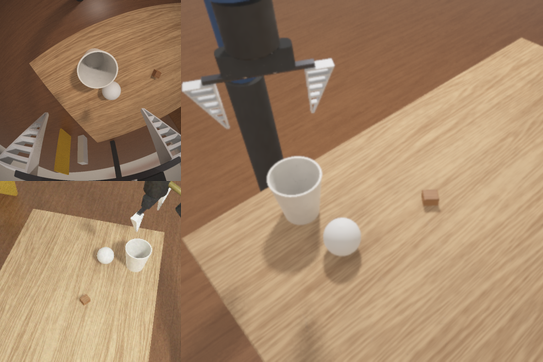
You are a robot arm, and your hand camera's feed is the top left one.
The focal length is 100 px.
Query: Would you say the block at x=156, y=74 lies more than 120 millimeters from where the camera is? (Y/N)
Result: Y.
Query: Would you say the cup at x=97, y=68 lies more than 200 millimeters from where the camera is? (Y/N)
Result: Y.
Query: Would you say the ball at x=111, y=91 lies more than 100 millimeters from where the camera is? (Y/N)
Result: Y.
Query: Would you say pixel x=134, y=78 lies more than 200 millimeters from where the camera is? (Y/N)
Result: Y.
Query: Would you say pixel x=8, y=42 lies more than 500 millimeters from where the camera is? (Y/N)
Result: Y.
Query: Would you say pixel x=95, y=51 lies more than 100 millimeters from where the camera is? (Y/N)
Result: Y.
